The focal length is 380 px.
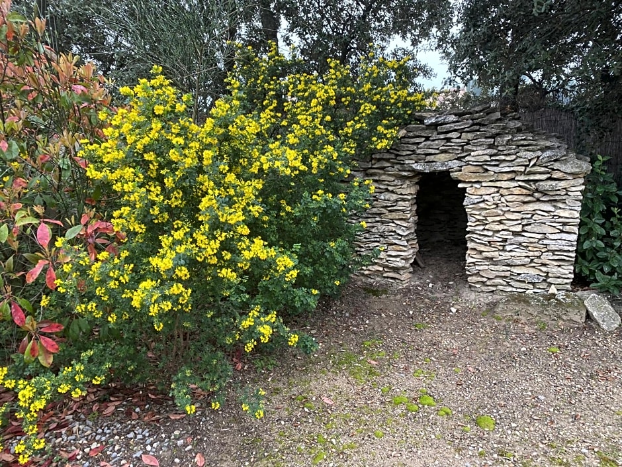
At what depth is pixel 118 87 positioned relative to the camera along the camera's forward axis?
4.85m

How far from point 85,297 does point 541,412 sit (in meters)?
3.12

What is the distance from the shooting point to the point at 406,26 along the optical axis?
18.3ft

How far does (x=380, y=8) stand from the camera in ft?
17.7

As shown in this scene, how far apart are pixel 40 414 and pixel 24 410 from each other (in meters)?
0.47

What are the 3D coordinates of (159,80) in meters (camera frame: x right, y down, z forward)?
(-0.95, -0.96, 2.39)

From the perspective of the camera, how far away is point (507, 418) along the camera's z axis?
8.64 feet

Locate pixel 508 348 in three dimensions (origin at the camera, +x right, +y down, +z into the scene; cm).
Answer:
(181, 105, 350)

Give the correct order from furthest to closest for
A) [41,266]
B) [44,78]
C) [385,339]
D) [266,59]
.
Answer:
[266,59], [385,339], [44,78], [41,266]

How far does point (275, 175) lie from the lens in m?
3.07

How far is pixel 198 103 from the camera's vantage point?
4555 millimetres

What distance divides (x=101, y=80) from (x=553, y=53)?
3.96m

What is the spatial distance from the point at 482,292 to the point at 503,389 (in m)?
1.73

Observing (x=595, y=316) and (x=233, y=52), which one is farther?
(x=233, y=52)

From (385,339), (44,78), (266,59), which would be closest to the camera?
(44,78)

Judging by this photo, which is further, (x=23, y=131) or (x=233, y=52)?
(x=233, y=52)

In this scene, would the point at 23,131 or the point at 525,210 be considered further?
the point at 525,210

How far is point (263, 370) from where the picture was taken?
3.09 meters

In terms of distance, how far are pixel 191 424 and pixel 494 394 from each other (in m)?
2.20

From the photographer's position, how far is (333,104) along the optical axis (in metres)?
4.20

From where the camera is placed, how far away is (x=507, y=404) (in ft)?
9.12

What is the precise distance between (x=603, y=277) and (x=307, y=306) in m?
3.22

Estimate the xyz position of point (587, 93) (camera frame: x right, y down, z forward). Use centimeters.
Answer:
(302, -153, 416)
